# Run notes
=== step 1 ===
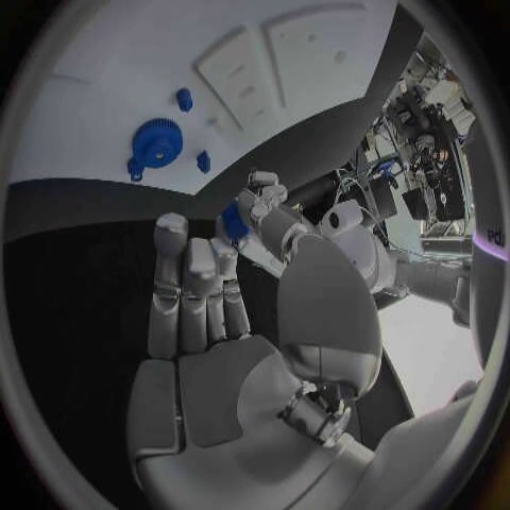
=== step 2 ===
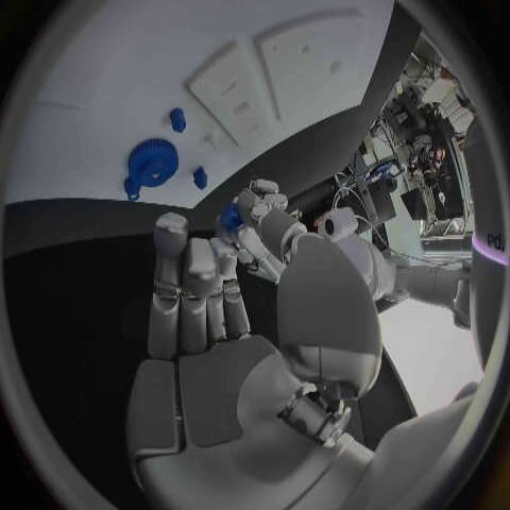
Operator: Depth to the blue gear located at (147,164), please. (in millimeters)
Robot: Depth: 120 mm.
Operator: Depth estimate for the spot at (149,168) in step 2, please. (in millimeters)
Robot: Maybe 121 mm.
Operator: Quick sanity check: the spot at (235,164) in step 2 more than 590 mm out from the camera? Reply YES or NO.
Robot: NO.
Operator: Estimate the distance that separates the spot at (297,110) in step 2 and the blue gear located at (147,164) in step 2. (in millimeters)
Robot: The distance is about 198 mm.
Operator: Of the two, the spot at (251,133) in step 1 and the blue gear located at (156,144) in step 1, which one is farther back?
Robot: My answer is the spot at (251,133) in step 1.
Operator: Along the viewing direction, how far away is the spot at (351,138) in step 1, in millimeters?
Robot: Its depth is about 294 mm.
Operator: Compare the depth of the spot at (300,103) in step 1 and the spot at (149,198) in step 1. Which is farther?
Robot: The spot at (149,198) in step 1 lies farther out.
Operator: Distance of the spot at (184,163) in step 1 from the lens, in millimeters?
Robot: Roughly 194 mm from the viewpoint.
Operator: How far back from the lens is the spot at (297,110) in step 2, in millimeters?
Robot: The camera is 157 mm from the spot at (297,110) in step 2.
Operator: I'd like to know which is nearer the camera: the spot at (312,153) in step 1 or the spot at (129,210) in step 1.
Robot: The closer one is the spot at (129,210) in step 1.
